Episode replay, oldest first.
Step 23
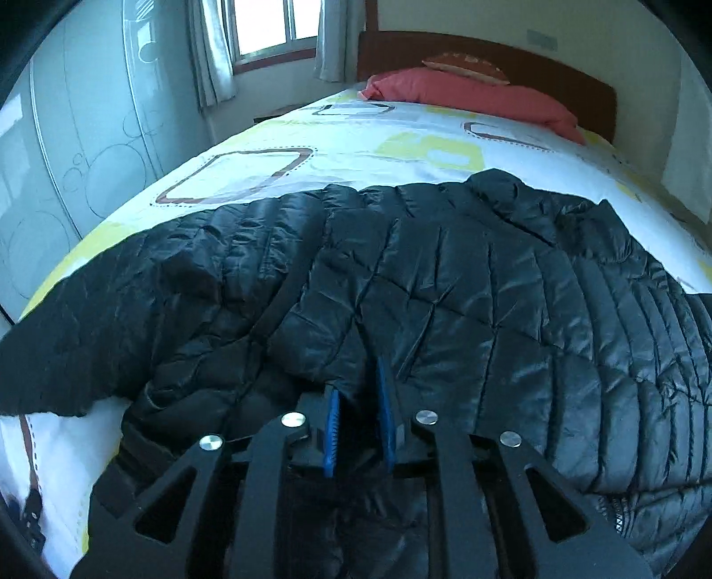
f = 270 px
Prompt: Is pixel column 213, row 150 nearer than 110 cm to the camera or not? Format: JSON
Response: {"result": true}

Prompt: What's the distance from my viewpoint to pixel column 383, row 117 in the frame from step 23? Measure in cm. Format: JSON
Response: {"result_cm": 60.5}

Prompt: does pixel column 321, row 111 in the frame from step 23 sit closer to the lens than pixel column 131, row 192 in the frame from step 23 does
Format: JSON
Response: {"result": true}

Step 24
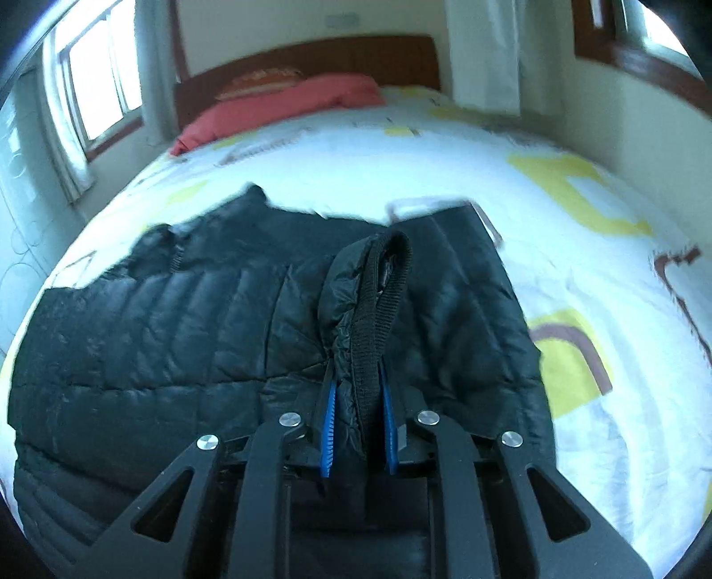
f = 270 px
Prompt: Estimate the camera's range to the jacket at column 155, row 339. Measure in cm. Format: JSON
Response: {"result_cm": 15.5}

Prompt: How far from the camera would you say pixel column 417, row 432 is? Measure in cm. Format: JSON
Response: {"result_cm": 7.3}

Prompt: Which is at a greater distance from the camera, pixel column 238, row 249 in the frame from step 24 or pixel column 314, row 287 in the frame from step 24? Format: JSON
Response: {"result": "pixel column 238, row 249 in the frame from step 24"}

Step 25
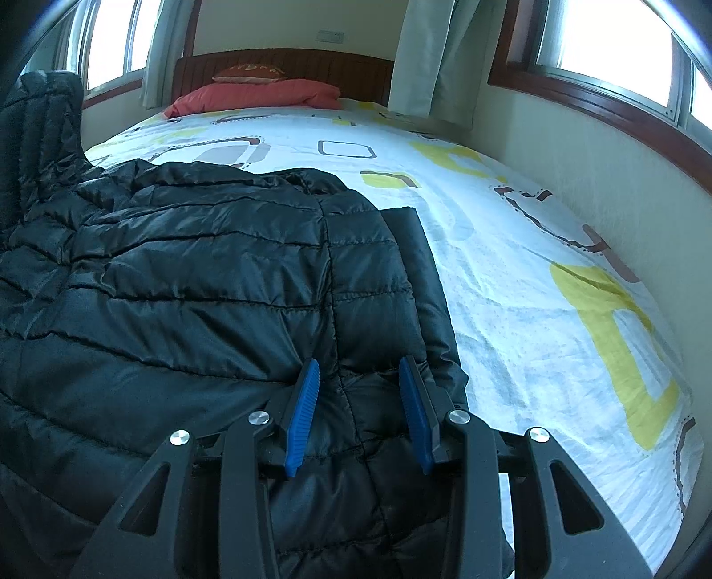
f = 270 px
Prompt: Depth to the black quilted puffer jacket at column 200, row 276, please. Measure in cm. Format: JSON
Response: {"result_cm": 12.7}

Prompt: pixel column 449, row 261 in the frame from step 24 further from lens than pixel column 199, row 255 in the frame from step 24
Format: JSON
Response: {"result": false}

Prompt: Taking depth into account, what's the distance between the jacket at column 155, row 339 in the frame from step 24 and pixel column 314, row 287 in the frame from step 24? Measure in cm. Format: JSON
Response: {"result_cm": 12.0}

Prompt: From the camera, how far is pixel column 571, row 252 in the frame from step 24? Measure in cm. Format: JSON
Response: {"result_cm": 20.9}

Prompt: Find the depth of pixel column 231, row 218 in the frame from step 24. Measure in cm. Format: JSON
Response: {"result_cm": 26.3}

